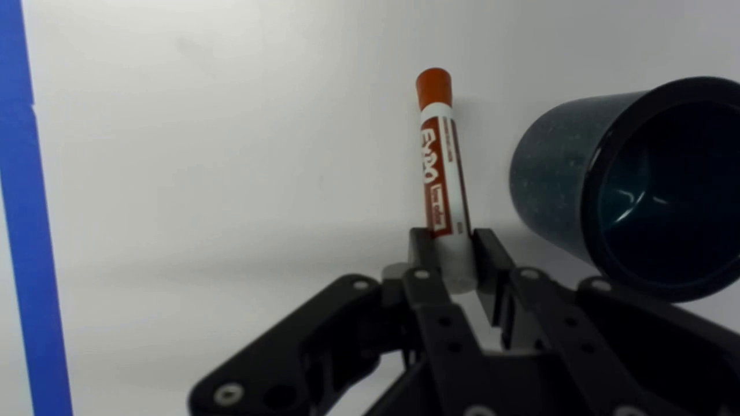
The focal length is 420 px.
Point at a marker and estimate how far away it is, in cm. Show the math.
Position in the image: (446, 204)
Endpoints: (424, 183), (462, 178)
Span in pixels = √((462 - 424)² + (183 - 178)²) = 38 px
Real span ≈ 1.7 cm
Distance = focal length × real span / span in pixels = 420 × 1.7 / 38 = 18.8 cm
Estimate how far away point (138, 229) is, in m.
0.259
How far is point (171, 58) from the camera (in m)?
0.243
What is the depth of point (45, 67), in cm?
23.8
